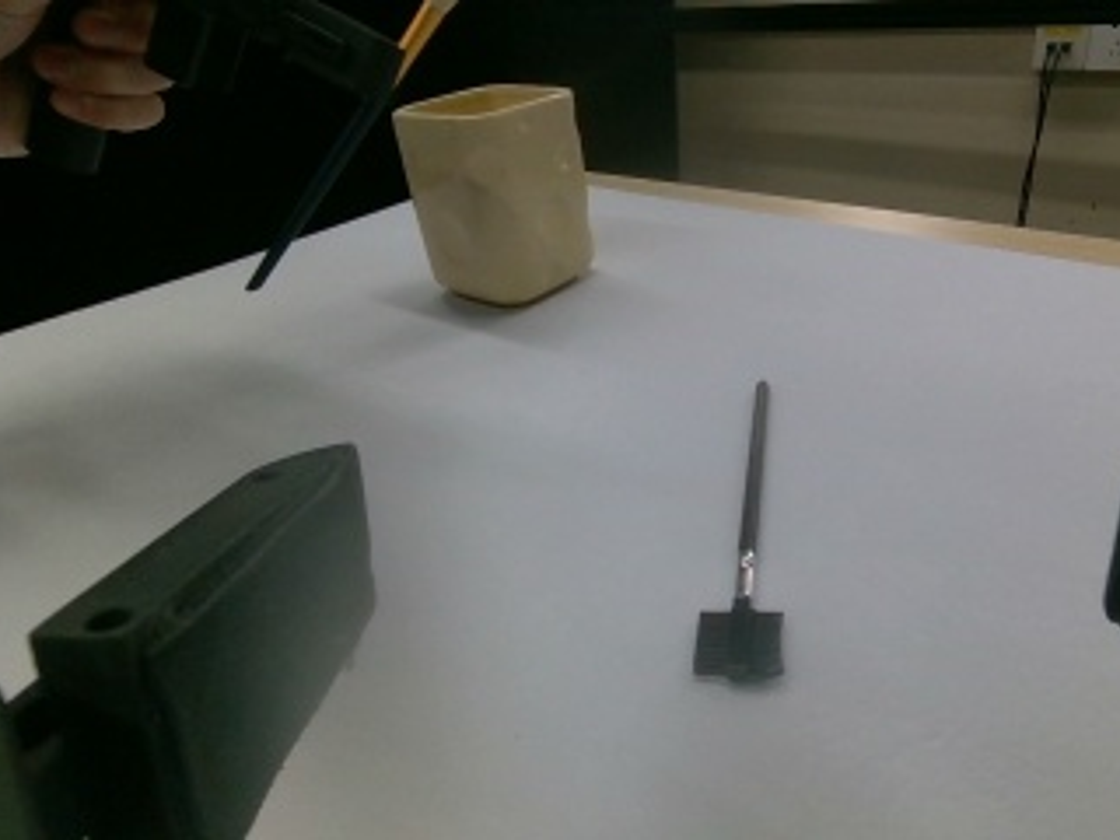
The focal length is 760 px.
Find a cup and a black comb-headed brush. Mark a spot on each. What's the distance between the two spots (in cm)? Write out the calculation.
Cup: at (491, 138), depth ≈ 39.4 cm
Black comb-headed brush: at (736, 642), depth ≈ 22.0 cm
Offset in the image plane ≈ 23.8 cm
Depth offset = 39.4 − 22.0 = 17.4 cm
Total distance = √(offset in the image plane² + depth offset²) = √(23.8² + 17.4²) = 29.5 cm
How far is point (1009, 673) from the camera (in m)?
0.205
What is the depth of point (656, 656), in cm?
22.2
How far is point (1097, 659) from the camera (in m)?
0.205
